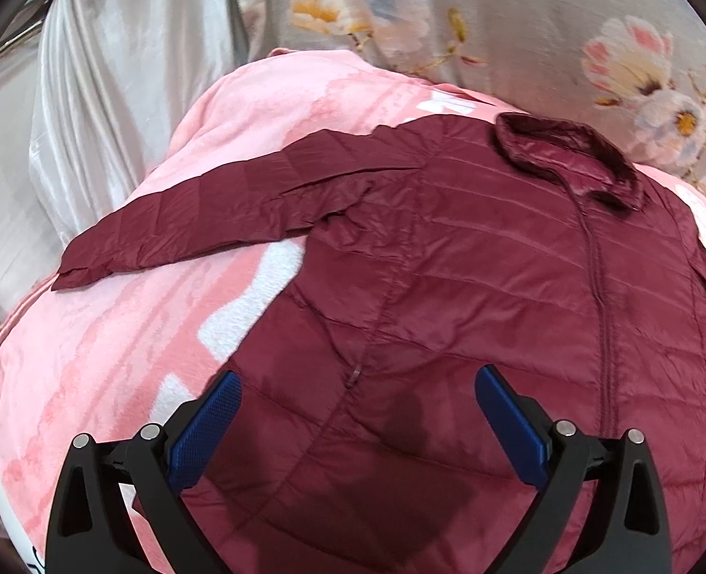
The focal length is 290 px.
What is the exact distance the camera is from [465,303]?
0.18 metres

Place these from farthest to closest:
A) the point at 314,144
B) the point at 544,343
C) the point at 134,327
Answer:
the point at 314,144 → the point at 134,327 → the point at 544,343

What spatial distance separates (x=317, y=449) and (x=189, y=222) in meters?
0.26

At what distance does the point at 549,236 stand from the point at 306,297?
0.729ft

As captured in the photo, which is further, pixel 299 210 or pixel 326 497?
pixel 299 210

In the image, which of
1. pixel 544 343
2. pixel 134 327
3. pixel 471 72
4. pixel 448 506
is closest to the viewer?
pixel 448 506

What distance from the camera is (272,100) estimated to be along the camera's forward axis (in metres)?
0.37

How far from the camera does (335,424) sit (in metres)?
0.15

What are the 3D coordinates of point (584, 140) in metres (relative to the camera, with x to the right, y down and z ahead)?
(0.346, -0.219, 0.289)

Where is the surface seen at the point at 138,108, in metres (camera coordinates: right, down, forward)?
(-0.355, -0.293, 0.309)

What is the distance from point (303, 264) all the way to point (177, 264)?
0.448 feet

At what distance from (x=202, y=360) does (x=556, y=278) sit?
0.28 metres

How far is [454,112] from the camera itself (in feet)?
1.29

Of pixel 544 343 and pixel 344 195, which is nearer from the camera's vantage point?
pixel 544 343

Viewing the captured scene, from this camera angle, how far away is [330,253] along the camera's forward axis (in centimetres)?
22.3

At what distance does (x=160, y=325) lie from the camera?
0.21 metres

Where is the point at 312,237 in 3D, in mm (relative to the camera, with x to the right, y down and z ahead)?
(-33, -40, 233)

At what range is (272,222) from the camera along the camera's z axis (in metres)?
0.25

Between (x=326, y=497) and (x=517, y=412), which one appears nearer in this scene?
(x=517, y=412)

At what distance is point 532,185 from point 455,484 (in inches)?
12.16

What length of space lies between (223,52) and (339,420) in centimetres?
65.3

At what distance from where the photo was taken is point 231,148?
0.37 m

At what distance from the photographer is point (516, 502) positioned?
99mm
